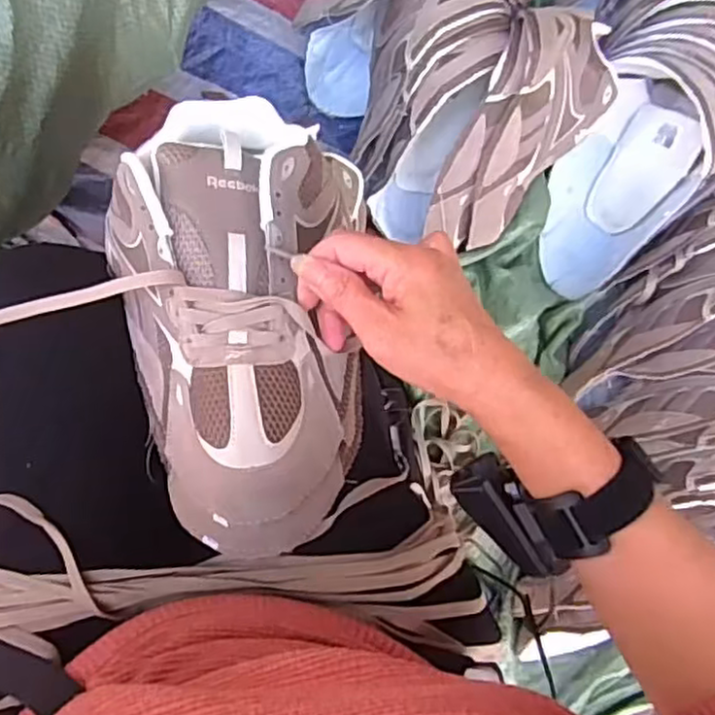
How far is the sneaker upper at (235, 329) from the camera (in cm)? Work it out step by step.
Endpoints: (244, 98), (244, 561)
True size ≈ 27.2 cm
Size in pixels = 561 - 98 = 463 px
Focal length ≈ 690 px
Distance from the camera = focal length * true size / size in pixels = 690 * 27.2 / 463 = 40.5 cm
